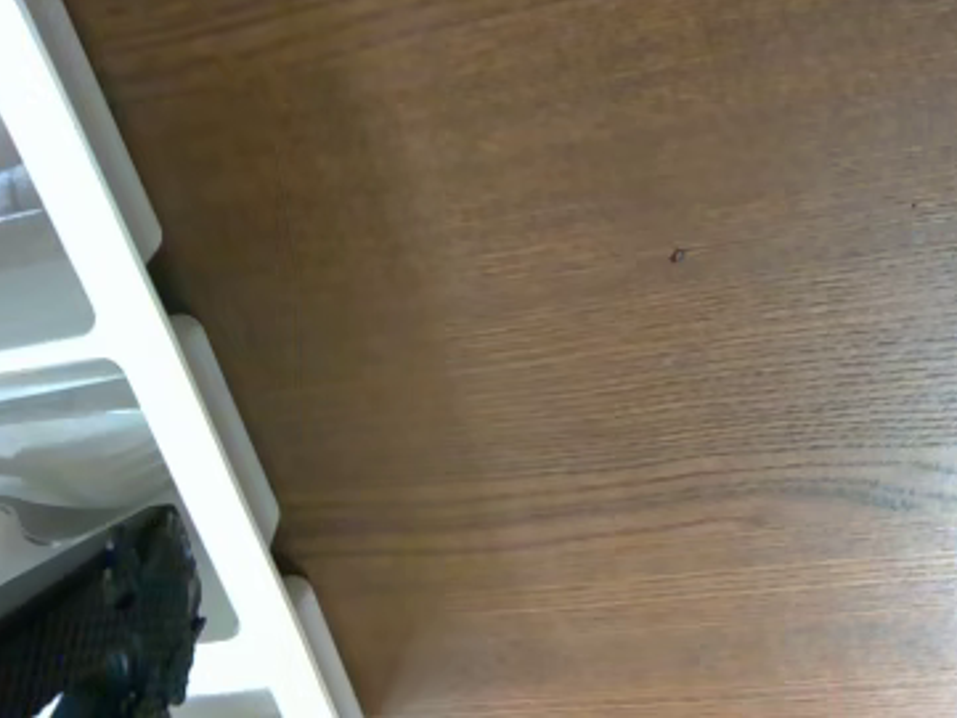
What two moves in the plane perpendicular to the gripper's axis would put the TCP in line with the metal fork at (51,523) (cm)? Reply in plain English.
Aligning the claw with the metal fork at (51,523) in the end effector's frame takes 19.6 centimeters to the left and 14.5 centimeters down.

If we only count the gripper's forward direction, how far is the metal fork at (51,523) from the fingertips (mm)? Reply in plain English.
The remaining forward travel before the fingers are even with the metal fork at (51,523) is 158 millimeters.

